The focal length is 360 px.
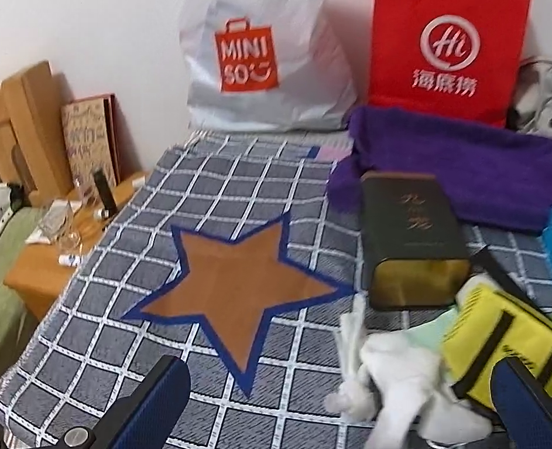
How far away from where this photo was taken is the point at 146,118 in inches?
30.19

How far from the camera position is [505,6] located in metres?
0.365

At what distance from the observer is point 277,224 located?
378 mm

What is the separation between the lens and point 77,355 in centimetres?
26.5

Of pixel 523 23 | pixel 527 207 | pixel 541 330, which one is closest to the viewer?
pixel 541 330

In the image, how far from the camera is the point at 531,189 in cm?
40.0

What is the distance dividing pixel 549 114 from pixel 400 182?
0.371m

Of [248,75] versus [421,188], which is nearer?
[421,188]

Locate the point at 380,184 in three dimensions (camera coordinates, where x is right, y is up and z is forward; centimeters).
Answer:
(9.5, 3.8, 32.1)

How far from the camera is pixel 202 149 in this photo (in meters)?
0.504

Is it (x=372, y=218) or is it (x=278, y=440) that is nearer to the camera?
(x=278, y=440)

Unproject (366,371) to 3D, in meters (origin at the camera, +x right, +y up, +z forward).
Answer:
(0.061, -0.102, 0.230)

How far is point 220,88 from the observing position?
0.489 meters

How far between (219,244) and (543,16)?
658 mm

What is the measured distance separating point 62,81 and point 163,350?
788mm

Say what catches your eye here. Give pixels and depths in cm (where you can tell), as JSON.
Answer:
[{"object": "purple towel", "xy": [464, 166], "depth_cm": 44.7}, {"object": "red paper bag", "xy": [446, 37], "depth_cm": 42.5}, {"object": "dark tin", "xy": [411, 235], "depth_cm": 26.4}, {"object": "yellow pouch", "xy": [513, 348]}, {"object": "wooden nightstand", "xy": [49, 265], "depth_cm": 60.8}, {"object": "white Miniso bag", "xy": [260, 24], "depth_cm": 40.5}]

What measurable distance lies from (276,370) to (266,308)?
0.059 metres

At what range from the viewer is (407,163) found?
1.497 ft
